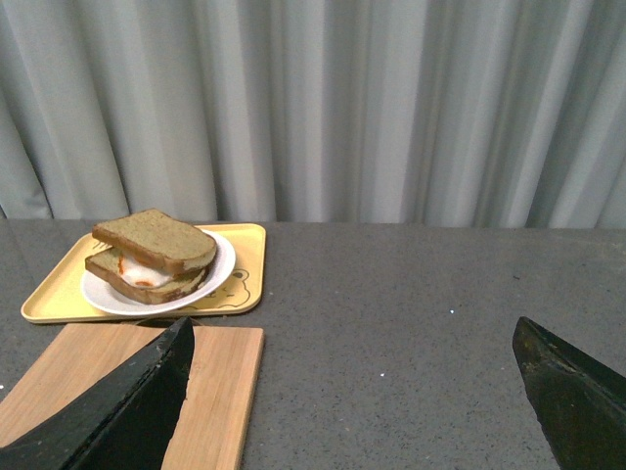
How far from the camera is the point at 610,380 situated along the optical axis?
75mm

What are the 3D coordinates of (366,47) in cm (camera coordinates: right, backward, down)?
(8.4, -61.5, -30.5)

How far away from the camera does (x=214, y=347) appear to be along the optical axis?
0.44 m

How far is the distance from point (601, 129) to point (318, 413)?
0.61 m

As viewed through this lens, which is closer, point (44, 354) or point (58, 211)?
point (44, 354)

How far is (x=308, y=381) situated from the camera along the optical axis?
16.22 inches

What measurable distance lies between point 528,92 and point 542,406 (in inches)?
26.32

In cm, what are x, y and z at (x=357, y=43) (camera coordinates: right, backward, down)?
(7.0, -61.5, -31.1)

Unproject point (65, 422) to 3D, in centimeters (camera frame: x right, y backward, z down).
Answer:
(-4.2, -6.5, 3.1)

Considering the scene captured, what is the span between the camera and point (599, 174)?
2.135ft

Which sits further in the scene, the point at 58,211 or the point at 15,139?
the point at 58,211

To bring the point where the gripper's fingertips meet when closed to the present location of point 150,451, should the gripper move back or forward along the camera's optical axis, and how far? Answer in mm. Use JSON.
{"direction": "back", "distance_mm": 21}

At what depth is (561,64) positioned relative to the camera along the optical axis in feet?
1.88

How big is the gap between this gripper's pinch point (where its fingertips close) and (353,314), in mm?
411

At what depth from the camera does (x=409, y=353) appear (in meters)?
0.44

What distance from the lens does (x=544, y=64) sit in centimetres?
58.9

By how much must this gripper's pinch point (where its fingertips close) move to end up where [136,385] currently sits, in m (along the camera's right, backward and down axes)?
(-0.041, 0.027, 0.005)

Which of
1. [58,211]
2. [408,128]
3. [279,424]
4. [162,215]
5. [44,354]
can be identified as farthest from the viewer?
[58,211]

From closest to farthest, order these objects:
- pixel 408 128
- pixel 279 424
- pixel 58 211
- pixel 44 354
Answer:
pixel 279 424 < pixel 44 354 < pixel 408 128 < pixel 58 211

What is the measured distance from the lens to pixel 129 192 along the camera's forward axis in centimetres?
73.2

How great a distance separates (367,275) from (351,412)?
23.3 centimetres

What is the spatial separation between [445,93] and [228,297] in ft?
1.57

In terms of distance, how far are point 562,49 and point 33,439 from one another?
0.72m

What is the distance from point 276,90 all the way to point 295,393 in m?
0.48

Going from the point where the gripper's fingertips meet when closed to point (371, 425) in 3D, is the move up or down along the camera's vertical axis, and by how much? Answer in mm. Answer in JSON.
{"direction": "down", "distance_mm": 153}

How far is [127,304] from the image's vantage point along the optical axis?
489 mm

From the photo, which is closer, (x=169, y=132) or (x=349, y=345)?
(x=349, y=345)
